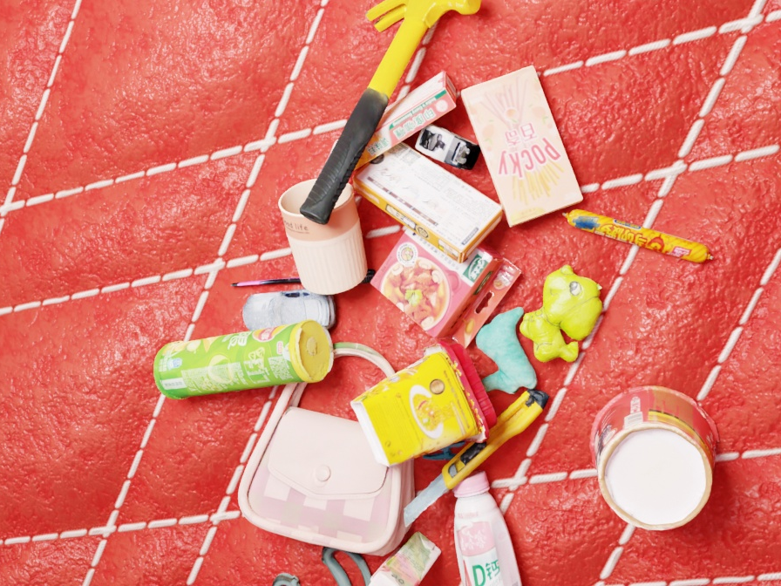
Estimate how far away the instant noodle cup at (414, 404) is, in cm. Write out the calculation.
Opposite edges: (365, 435), (481, 382)
Real size parallel to the image plane ~ 13.7 cm
Size in the image = sqrt((481 - 365)**2 + (435 - 382)**2) = 128 px
Focal length ~ 800 px
Depth = focal length * real size / size in the image = 800 * 13.7 / 128 = 85.6 cm
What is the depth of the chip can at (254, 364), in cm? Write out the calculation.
Opposite edges: (153, 370), (332, 348)
Real size parallel to the image plane ~ 21.3 cm
Size in the image = sqrt((332 - 153)**2 + (370 - 348)**2) = 180 px
Depth = focal length * real size / size in the image = 800 * 21.3 / 180 = 94.7 cm
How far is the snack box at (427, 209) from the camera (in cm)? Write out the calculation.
Opposite edges: (368, 162), (484, 239)
Real size parallel to the image plane ~ 15.0 cm
Size in the image = sqrt((484 - 368)**2 + (239 - 162)**2) = 139 px
Depth = focal length * real size / size in the image = 800 * 15.0 / 139 = 86.3 cm
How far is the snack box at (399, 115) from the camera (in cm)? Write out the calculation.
Opposite edges: (354, 165), (457, 98)
Real size parallel to the image plane ~ 13.6 cm
Size in the image = sqrt((457 - 354)**2 + (165 - 98)**2) = 123 px
Depth = focal length * real size / size in the image = 800 * 13.6 / 123 = 88.5 cm
